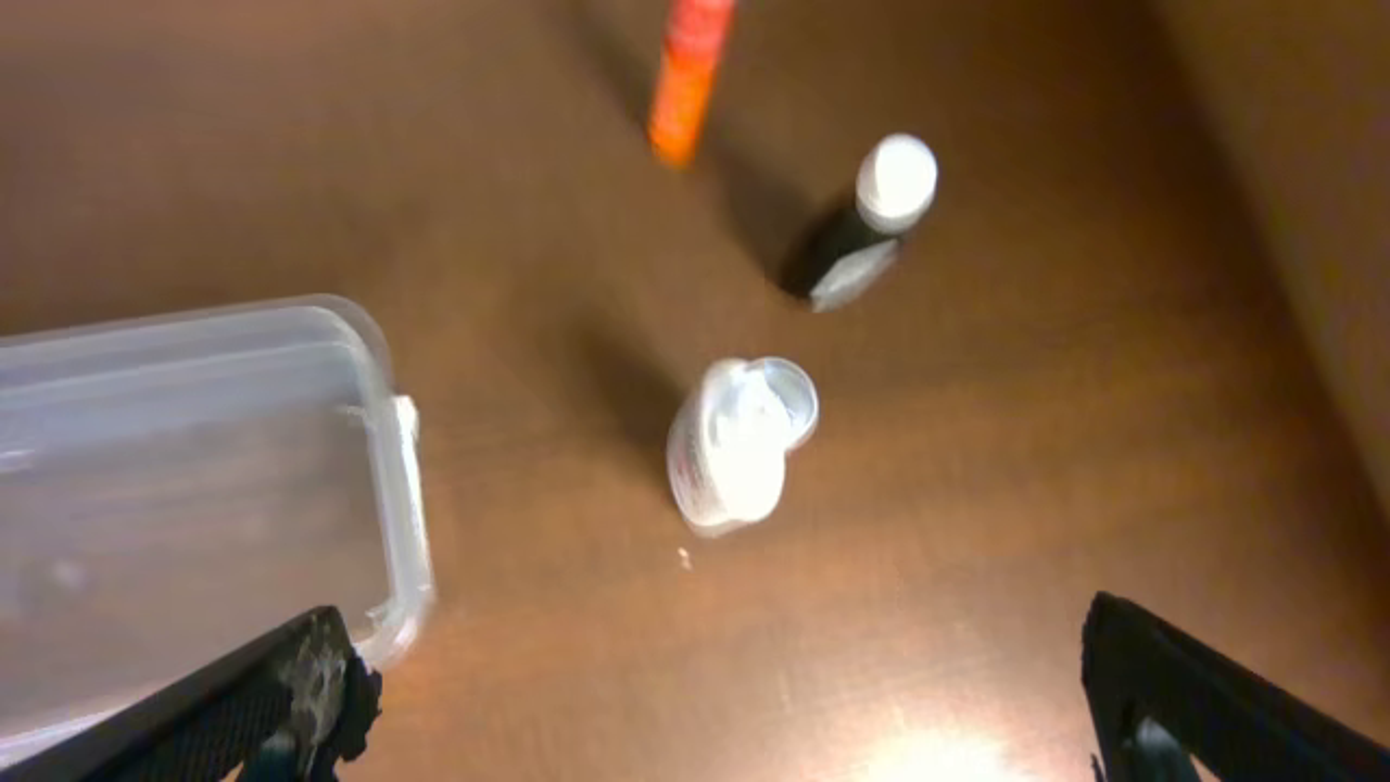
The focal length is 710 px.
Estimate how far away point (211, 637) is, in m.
0.311
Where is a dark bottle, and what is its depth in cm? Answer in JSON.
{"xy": [848, 253], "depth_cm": 34.4}
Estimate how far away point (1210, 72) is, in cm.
49.8
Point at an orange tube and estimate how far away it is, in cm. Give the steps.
Location: (698, 55)
Edges: (662, 72), (712, 85)
Span in pixels = √((712 − 662)² + (85 − 72)²) = 52 px
Real span ≈ 2.6 cm
Depth = focal length × real span ÷ span in pixels = 710 × 2.6 ÷ 52 = 35.5 cm
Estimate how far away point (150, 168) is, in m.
0.362
